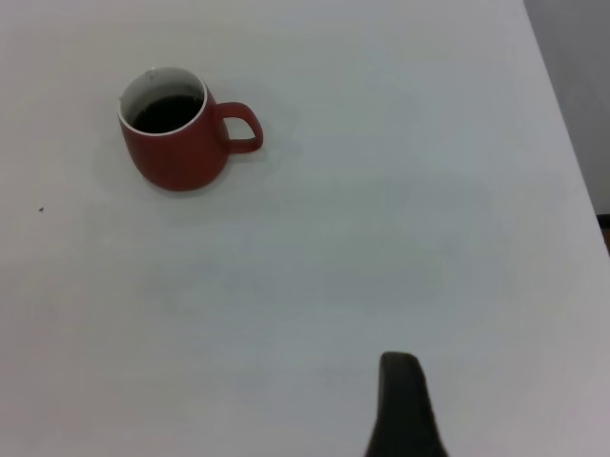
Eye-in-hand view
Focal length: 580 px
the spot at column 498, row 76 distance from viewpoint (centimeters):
64.1
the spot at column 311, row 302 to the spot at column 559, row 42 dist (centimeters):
50.6
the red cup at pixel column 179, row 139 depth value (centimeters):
49.4
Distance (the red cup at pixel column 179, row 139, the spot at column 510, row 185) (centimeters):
32.0
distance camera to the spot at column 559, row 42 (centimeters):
75.4
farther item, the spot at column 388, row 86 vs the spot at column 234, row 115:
spot at column 388, row 86
